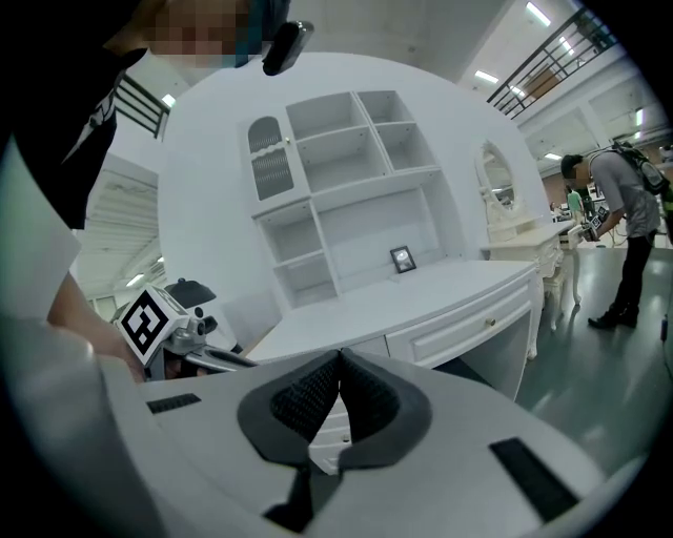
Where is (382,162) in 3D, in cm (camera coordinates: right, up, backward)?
(23.3, 56.1, -72.3)

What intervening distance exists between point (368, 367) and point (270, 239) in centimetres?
85.7

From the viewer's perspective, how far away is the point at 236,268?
1006mm

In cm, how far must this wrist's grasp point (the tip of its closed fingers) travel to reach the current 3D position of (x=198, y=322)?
19.8

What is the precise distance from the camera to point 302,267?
969 mm

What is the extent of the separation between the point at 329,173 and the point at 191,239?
1180mm

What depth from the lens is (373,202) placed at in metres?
0.95

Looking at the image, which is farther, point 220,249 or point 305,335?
point 220,249

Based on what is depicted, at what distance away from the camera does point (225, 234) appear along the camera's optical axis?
992 mm

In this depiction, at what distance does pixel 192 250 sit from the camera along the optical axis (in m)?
1.01

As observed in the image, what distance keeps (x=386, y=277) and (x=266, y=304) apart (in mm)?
805

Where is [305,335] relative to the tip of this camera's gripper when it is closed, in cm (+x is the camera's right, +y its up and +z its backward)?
(-9.1, -15.0, -35.8)

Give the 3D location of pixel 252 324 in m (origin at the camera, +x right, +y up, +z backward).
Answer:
(-0.605, -0.390, -1.031)

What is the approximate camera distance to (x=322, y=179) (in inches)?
36.90

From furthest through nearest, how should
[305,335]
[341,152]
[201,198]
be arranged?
1. [201,198]
2. [341,152]
3. [305,335]

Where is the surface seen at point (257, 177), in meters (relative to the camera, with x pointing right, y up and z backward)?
(-0.407, 0.472, -0.693)

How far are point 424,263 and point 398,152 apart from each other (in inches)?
30.84

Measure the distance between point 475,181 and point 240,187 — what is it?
1.81 m

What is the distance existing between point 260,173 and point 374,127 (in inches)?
26.01

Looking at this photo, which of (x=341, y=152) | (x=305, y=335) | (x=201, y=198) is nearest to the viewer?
(x=305, y=335)

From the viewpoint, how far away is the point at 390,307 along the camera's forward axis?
0.49 meters

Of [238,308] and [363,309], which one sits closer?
[363,309]

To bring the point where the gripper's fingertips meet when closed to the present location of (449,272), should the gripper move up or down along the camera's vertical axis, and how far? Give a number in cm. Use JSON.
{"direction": "up", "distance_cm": 4.0}

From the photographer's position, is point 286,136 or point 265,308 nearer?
point 286,136

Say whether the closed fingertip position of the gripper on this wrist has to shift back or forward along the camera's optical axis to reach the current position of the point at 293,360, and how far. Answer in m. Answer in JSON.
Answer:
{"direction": "back", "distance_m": 0.018}

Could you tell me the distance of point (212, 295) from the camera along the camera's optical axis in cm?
78.5

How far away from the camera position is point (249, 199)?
69.7cm
